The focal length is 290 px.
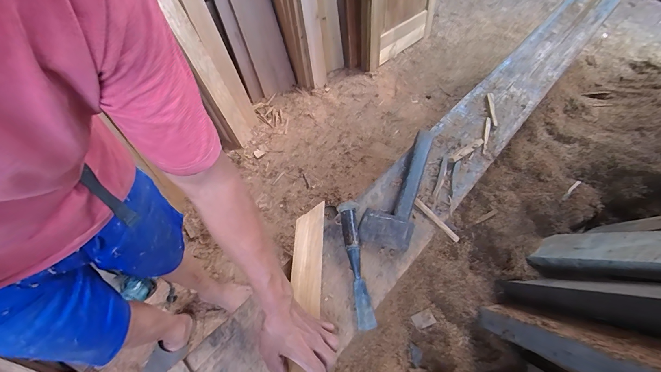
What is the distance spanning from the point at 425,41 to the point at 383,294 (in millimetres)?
2102

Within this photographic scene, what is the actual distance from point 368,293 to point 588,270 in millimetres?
721

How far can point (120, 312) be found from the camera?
0.628 metres

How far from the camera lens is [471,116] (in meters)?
0.867

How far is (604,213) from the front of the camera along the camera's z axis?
3.632 feet

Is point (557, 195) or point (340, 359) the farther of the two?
point (557, 195)

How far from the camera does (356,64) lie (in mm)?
1822

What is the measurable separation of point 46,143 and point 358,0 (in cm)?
160.7

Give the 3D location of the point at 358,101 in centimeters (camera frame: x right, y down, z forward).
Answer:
(16.7, -49.6, 174.3)

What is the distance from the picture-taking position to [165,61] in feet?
0.855

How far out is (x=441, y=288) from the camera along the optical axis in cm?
104.2

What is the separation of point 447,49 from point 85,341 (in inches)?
92.41

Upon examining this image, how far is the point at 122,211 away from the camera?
50.9 centimetres

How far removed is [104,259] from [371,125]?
1394 mm

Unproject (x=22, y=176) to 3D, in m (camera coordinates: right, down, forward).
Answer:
(-0.261, -0.008, 0.250)

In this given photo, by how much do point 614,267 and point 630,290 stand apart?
0.474ft

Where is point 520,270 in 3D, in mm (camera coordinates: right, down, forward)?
(649, 290, 1008)

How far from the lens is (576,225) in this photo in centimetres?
109.0

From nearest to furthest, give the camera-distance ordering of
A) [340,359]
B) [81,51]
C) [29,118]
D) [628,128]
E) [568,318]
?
[81,51] < [29,118] < [568,318] < [340,359] < [628,128]

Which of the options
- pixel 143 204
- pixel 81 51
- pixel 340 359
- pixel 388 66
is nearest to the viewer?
pixel 81 51

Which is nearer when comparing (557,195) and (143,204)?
(143,204)

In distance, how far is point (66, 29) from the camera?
18.9 cm

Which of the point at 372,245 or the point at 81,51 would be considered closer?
the point at 81,51
